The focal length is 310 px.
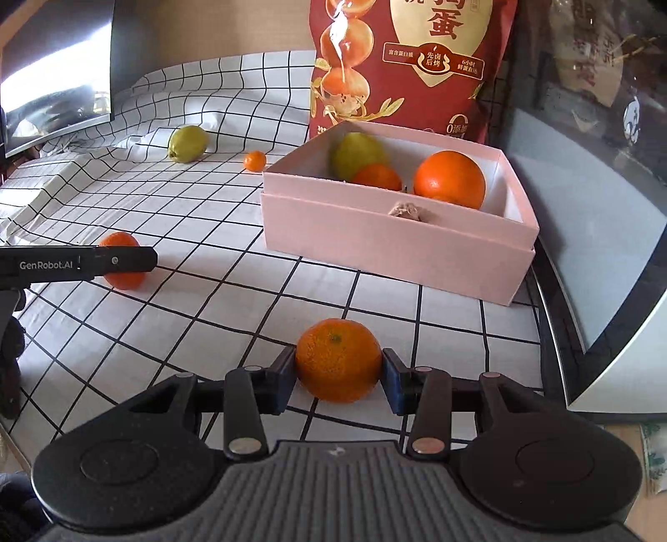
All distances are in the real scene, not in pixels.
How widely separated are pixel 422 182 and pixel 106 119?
552 millimetres

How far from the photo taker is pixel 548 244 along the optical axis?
0.199 m

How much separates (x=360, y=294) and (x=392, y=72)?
0.893 ft

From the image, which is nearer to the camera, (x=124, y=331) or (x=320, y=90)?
(x=124, y=331)

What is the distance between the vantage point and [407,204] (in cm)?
18.7

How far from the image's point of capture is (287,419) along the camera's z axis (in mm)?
145

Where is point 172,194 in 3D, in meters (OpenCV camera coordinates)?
(-0.202, -0.106, 0.334)

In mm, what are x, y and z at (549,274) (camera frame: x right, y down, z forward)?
(146, -5, 178)

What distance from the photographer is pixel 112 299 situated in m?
0.200

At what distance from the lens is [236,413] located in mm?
69

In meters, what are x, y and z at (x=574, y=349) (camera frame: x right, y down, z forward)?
(0.131, 0.037, 0.131)

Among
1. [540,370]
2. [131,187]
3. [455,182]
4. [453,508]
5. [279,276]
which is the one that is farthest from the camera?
[131,187]

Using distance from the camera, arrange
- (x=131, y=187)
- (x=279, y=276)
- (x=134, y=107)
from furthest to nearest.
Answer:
(x=134, y=107) → (x=131, y=187) → (x=279, y=276)

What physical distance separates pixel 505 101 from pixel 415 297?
0.303 metres

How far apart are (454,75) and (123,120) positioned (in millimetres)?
634

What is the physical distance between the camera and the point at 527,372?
6.44 inches

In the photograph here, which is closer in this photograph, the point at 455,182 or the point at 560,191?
the point at 560,191

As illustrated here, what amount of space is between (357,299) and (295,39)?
1.467 feet

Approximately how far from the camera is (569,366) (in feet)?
0.428

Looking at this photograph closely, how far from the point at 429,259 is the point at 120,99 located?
0.694m

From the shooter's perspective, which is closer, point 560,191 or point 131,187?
point 560,191

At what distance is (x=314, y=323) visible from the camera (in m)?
0.194

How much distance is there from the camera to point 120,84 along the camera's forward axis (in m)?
0.470
